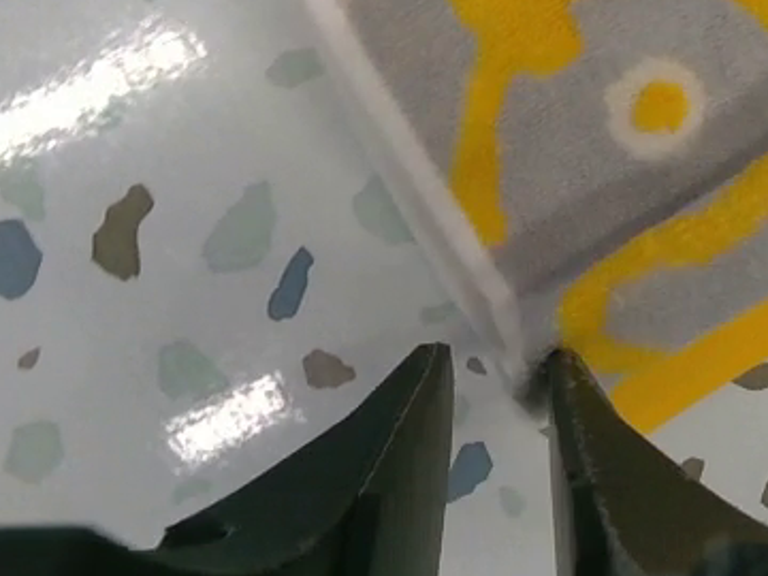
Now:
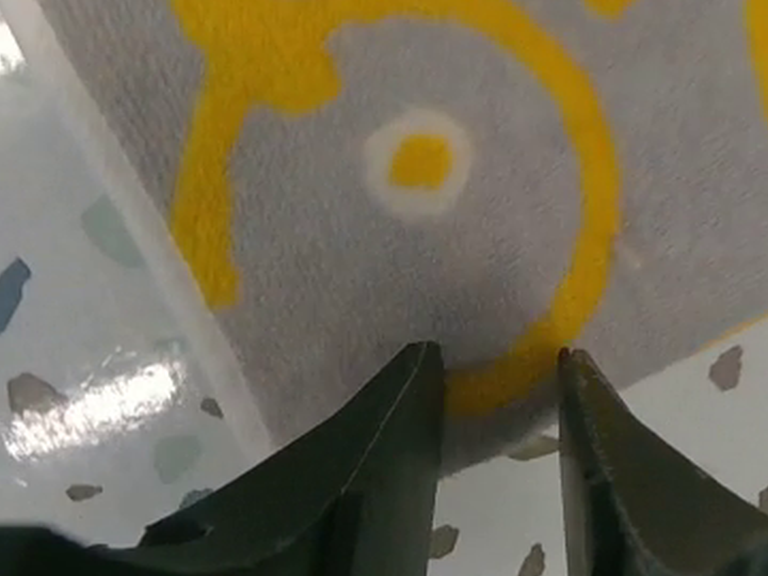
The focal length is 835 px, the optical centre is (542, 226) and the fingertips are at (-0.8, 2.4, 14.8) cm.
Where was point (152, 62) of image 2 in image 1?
[434, 48]
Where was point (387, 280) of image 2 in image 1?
[637, 213]
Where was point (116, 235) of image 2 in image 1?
[384, 216]
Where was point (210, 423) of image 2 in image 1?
[475, 380]
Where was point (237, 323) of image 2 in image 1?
[509, 258]
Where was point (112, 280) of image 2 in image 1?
[382, 257]
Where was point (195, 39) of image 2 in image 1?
[467, 21]
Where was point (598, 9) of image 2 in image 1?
out of view
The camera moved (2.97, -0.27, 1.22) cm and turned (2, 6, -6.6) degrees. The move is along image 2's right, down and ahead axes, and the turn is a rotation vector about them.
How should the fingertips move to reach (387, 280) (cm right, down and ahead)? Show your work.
In image 1: (637, 213)
Lens distortion: small
Corrected for the turn = (637, 213) rotated by (-2, -6, 6.6) degrees = (549, 248)
Disparity in x = 549 - 387 = 162 px
Pixels from centre = 549 - 542 = 7 px
Depth = (focal length × move right - pixels from centre × move ahead) / disparity = (835 × 2.97 - 7 × 1.22) / 162 = (2479.95 - 8.54) / 162 = 2471.41 / 162 = 15.3 cm
Right of the camera = (x - centre x) × depth / focal length = (387 - 542) × 15.3 / 835 = -2.8 cm
Down from the camera = (y - centre y) × depth / focal length = (280 - 226) × 15.3 / 835 = 1.0 cm
Offset = (right, down, depth) - fingertips = (-2.8, 1.0, 15.3) - (-0.8, 2.4, 14.8) = (-2.0, -1.4, 0.5) cm
Is that point where the fingertips would close? maybe
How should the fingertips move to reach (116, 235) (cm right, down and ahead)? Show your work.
In image 1: (384, 216)
Lens distortion: small
Corrected for the turn = (384, 216) rotated by (-2, -6, 6.6) degrees = (292, 222)
Disparity in x = 292 - 116 = 176 px
Pixels from centre = 292 - 542 = -250 px
Depth = (focal length × move right - pixels from centre × move ahead) / disparity = (835 × 2.97 - (-250) × 1.22) / 176 = (2479.95 - (-305)) / 176 = 2784.95 / 176 = 15.8 cm
Right of the camera = (x - centre x) × depth / focal length = (116 - 542) × 15.8 / 835 = -8.1 cm
Down from the camera = (y - centre y) × depth / focal length = (235 - 226) × 15.8 / 835 = 0.2 cm
Offset = (right, down, depth) - fingertips = (-8.1, 0.2, 15.8) - (-0.8, 2.4, 14.8) = (-7.3, -2.2, 1.0) cm
Is that point where the fingertips would close? no
